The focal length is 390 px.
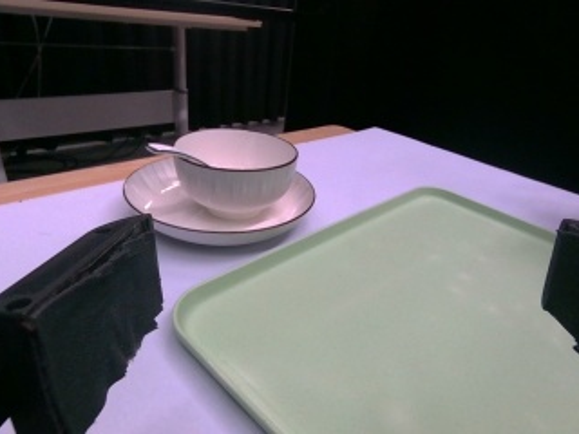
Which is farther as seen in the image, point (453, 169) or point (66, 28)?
point (66, 28)

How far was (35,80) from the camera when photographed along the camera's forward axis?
5.696 ft

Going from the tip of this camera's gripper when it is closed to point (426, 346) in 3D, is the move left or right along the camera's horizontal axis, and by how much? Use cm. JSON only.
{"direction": "right", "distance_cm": 7.7}

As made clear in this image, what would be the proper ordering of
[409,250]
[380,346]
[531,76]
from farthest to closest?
[531,76], [409,250], [380,346]

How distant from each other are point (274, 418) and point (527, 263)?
297mm

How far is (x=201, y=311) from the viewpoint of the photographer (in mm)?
275

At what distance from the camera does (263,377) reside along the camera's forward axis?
231mm

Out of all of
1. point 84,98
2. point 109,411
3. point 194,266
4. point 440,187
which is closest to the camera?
point 109,411

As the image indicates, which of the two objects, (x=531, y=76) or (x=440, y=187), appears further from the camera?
(x=531, y=76)

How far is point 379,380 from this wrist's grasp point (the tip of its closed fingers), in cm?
15.8

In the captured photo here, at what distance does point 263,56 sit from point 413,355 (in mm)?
2612

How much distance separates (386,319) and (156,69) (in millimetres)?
2108

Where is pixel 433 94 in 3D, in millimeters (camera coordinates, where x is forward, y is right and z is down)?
(1385, 520, -441)

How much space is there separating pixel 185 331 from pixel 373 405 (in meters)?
0.123

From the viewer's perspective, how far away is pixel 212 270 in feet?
1.055

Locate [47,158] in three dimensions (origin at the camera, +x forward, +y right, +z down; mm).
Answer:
(1983, -1173, -287)

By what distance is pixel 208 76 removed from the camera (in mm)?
2395

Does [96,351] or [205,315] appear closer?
[96,351]

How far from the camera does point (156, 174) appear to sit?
0.421 meters

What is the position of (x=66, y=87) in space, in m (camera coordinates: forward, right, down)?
(1.823, -1.000, -0.582)

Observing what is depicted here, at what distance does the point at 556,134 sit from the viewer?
106.3 cm

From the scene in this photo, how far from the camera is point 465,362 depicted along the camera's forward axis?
0.831ft

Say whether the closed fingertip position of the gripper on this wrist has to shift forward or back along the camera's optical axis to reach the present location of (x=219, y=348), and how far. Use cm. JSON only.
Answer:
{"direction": "forward", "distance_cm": 13.5}

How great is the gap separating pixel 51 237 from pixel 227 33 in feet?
7.486

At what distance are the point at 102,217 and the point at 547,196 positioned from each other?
1.877ft

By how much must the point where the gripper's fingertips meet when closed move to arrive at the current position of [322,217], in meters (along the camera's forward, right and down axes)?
(0.306, 0.019, -0.007)

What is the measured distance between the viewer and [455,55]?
1.290 m
